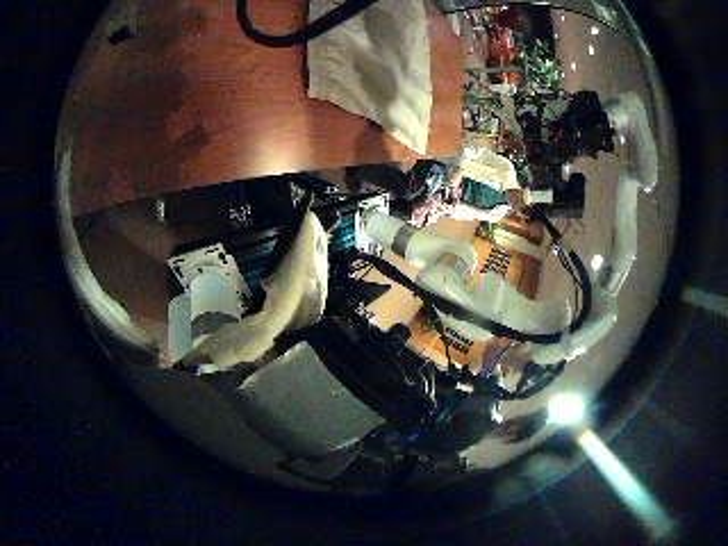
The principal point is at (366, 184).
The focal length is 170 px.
Judging by depth only, is the spot at (515,112) nearer to the viewer than the spot at (494,258)? Yes or no? yes
Judging by depth only, is the spot at (424,251) nearer to the viewer than the spot at (335,60)? Yes or no? no
Judging by depth only, is the spot at (501,199) nearer to the viewer than the spot at (440,294)? Yes or no? no
Give me the depth of the spot at (317,212). Around 41.3 centimeters.
Measure the spot at (335,60) to the spot at (317,212), straight line. About 33.5 centimeters apart.
